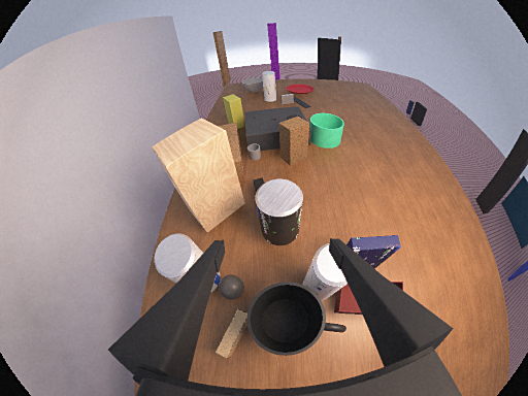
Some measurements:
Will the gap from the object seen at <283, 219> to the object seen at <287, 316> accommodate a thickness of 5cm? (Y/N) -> Y
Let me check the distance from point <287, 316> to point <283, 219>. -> 16cm
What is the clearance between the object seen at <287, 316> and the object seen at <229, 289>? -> 4cm
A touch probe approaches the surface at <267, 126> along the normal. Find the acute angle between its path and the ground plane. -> 89°
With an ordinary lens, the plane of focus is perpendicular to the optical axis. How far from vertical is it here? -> 51°
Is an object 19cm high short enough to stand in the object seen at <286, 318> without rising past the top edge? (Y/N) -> N
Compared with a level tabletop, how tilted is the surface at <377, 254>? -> 90°
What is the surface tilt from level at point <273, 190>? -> 0°
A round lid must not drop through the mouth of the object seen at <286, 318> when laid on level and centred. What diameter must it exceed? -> 8cm
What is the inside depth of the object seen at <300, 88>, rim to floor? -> 1cm
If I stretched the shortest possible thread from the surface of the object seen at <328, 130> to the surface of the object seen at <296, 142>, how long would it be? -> 6cm
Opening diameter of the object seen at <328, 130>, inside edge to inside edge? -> 9cm
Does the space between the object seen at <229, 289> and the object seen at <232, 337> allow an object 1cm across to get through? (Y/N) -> Y
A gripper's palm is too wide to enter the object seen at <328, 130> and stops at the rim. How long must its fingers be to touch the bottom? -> 6cm
